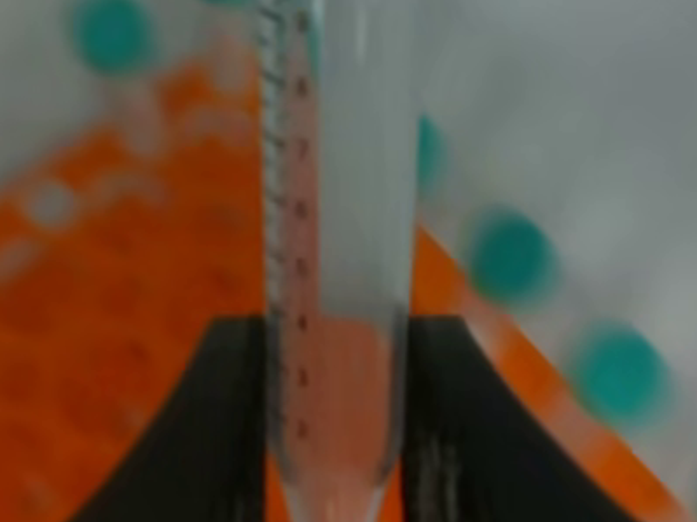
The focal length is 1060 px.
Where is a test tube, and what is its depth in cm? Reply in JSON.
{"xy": [112, 30], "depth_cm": 27.4}
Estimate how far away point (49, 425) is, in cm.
29.7
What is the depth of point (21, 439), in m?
0.295
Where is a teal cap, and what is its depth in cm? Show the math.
Location: (617, 376)
Endpoints: (585, 343), (655, 413)
Apparent span = sqrt((655 - 585)**2 + (413 - 343)**2) = 99 px
Actual span ~ 2.3 cm
Distance = focal length * actual span / apparent span = 1060 * 2.3 / 99 = 24.6 cm
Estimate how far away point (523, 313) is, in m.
0.258
